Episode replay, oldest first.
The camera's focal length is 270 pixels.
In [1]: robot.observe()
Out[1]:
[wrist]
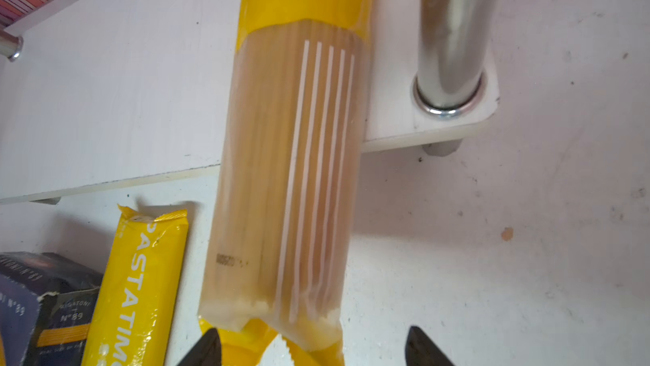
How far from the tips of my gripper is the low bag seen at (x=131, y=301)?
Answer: About 21 cm.
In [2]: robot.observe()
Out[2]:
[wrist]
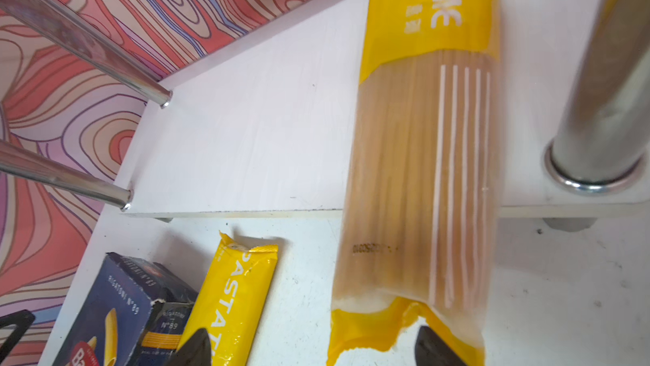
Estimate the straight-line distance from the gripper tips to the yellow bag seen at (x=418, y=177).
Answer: About 8 cm.
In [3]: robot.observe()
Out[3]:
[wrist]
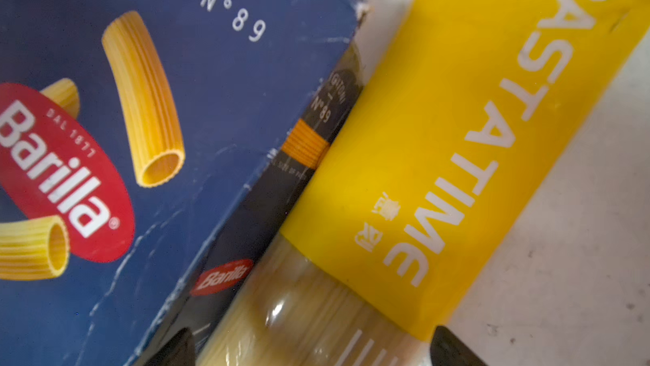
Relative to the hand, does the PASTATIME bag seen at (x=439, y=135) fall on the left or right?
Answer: Right.
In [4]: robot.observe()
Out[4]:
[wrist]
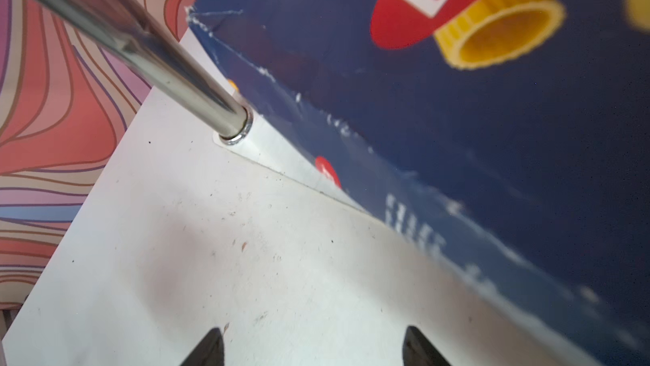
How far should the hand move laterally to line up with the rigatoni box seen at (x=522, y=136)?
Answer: Right by 4 cm.
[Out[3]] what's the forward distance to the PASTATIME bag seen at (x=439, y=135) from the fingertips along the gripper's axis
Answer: About 4 cm.
